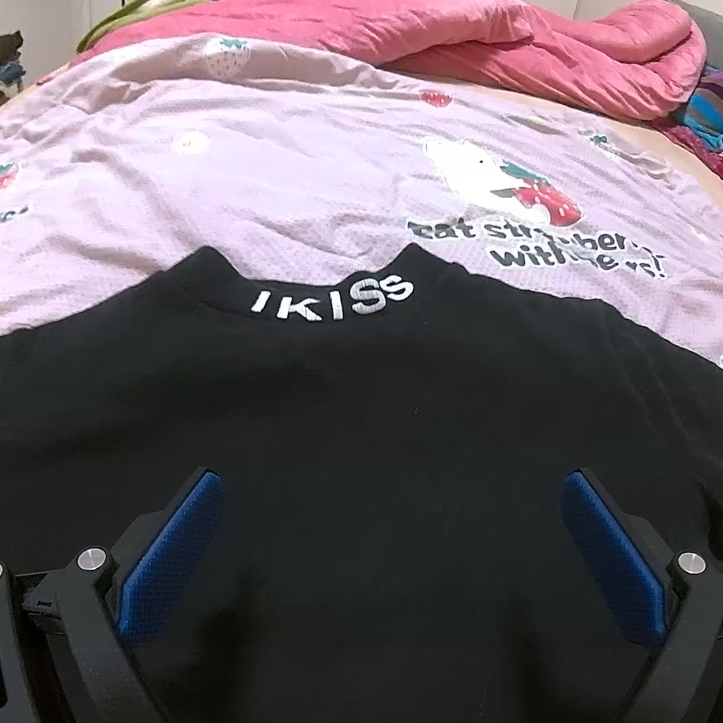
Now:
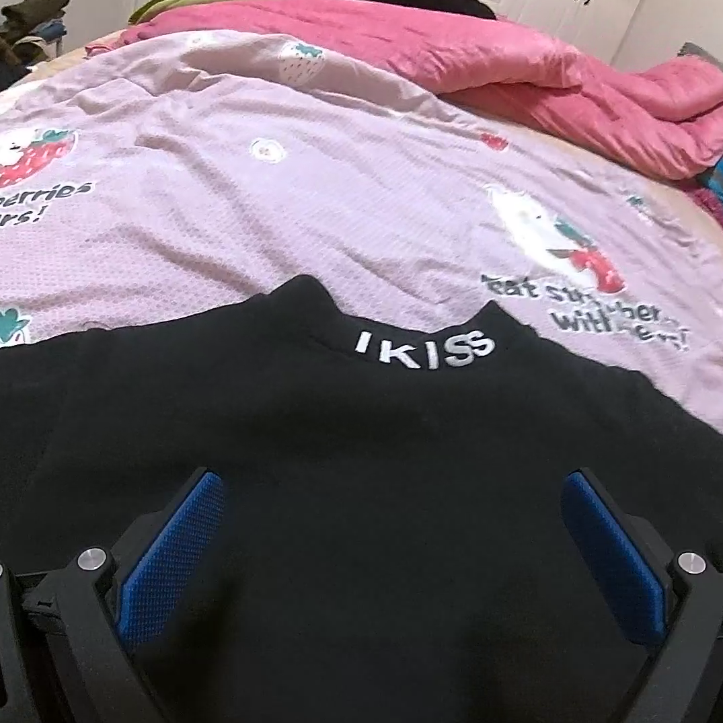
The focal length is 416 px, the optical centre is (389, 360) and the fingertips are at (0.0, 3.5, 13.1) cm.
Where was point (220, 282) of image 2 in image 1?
[133, 269]
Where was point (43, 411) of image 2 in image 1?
out of view
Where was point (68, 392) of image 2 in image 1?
out of view
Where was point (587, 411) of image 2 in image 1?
[537, 346]
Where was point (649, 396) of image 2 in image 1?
[614, 326]
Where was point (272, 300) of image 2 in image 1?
[170, 275]
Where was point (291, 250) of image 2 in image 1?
[200, 228]
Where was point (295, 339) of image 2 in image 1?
[190, 308]
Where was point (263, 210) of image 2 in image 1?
[176, 196]
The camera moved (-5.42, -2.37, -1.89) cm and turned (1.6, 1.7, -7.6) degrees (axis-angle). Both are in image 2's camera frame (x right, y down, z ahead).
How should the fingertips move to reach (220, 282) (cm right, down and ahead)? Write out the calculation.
Match in image 1: (133, 269)
Lens distortion: too large to triangulate
Depth ≈ 22.9 cm
Right of the camera ≈ -10.1 cm
Down from the camera ≈ -4.6 cm
Offset = (right, down, depth) − fingertips = (-10.1, -4.6, 22.9) − (0.0, 3.5, 13.1) = (-10.1, -8.1, 9.8) cm
Between the fingers? no
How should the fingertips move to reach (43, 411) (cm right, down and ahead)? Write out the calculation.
Match in image 1: out of view, so can't triangulate
Depth ≈ 13.9 cm
Right of the camera ≈ -15.8 cm
Down from the camera ≈ 2.3 cm
Offset = (right, down, depth) − fingertips = (-15.8, 2.3, 13.9) − (0.0, 3.5, 13.1) = (-15.8, -1.2, 0.8) cm
Between the fingers? no
